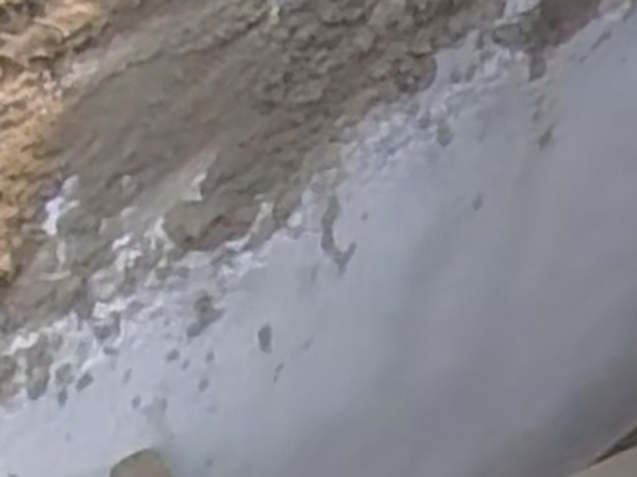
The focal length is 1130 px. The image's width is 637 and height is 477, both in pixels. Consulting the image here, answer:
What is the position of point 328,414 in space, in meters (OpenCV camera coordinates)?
(0.016, 0.264, 1.713)

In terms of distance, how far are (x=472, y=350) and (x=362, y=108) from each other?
95.6 cm

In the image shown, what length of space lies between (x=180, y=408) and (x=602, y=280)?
3.641 feet

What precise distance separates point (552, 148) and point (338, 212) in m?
0.412

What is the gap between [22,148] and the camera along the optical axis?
84.9cm

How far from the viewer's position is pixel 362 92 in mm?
1069

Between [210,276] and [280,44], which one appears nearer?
[280,44]

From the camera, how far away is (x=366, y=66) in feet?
3.421

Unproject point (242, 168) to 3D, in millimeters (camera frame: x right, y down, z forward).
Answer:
(-68, -64, 1038)

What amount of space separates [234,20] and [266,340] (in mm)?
509

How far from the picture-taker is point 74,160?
897mm

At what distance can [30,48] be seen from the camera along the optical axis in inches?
30.54

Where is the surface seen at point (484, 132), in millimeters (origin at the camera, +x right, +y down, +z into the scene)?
(190, -121, 1282)

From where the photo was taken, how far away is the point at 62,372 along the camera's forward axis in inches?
42.74

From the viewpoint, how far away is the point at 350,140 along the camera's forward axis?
1116 millimetres

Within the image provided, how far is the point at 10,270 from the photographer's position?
94.7 cm

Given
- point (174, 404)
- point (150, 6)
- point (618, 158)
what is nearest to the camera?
point (150, 6)

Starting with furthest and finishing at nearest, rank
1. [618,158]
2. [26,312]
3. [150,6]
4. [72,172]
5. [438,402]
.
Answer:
[438,402] > [618,158] > [26,312] > [72,172] > [150,6]

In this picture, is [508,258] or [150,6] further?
[508,258]

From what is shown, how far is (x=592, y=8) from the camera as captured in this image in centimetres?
122.4

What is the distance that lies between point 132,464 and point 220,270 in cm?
32.5

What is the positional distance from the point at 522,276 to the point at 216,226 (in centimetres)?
91.1

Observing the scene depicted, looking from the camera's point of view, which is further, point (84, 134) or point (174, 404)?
point (174, 404)
